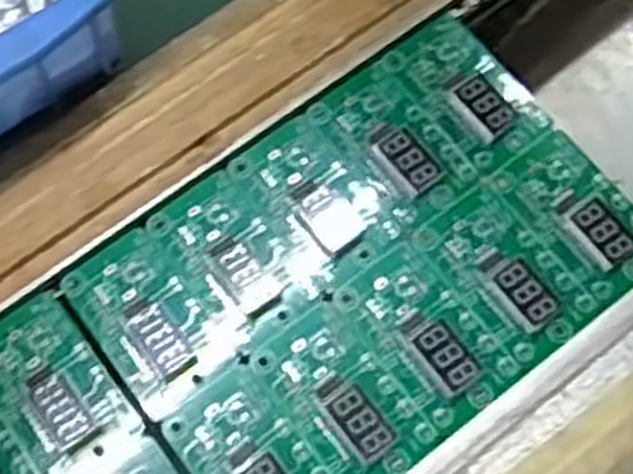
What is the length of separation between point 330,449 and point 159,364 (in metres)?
0.065

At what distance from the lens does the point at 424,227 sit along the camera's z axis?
377mm

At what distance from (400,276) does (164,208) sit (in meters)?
0.089

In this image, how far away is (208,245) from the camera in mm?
371

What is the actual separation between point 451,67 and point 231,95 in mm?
87

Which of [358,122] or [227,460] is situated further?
[358,122]

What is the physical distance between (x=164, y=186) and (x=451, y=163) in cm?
10.7

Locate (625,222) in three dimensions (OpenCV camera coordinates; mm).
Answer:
(112, -5, 378)

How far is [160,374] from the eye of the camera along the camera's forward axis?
353mm

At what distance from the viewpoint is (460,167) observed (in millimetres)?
385

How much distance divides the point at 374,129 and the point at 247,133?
0.048 meters

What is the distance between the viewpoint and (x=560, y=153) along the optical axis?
39.0 cm

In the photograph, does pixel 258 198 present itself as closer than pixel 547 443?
No

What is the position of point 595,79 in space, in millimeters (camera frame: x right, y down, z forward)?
(143, -81, 530)

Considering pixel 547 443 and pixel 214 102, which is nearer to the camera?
pixel 547 443

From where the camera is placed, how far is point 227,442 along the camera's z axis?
1.143 feet

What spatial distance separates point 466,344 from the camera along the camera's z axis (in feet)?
1.190

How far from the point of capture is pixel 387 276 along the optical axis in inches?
14.59

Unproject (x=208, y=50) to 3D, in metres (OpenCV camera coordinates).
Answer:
(-0.041, -0.071, 0.383)

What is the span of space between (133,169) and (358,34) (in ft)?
0.333

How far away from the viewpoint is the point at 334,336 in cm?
36.2
